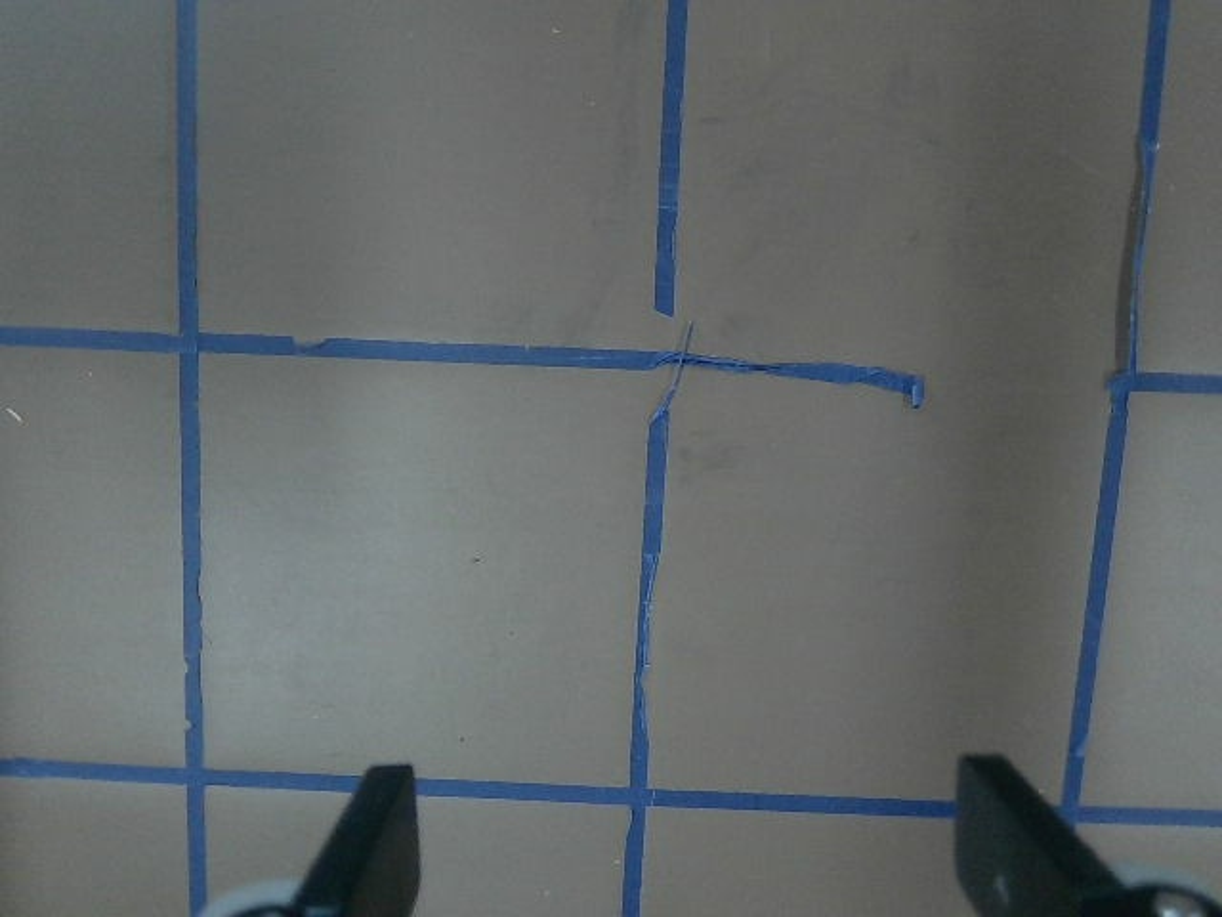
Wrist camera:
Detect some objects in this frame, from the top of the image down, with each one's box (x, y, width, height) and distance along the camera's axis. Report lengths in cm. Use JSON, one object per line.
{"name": "blue tape", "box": [655, 0, 32, 317], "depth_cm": 44.4}
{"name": "blue tape", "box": [1127, 0, 43, 373], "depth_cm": 43.5}
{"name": "blue tape", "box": [176, 0, 23, 338], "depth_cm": 43.7}
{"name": "blue tape", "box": [0, 327, 187, 26], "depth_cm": 45.6}
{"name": "blue tape", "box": [1128, 373, 94, 22], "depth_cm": 45.3}
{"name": "blue tape", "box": [0, 758, 187, 27], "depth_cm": 48.7}
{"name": "blue tape", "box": [200, 770, 159, 23], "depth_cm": 48.7}
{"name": "blue tape", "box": [416, 778, 218, 28], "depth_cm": 48.7}
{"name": "blue tape", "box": [651, 789, 304, 31], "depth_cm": 48.6}
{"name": "blue tape", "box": [1079, 806, 143, 21], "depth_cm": 48.6}

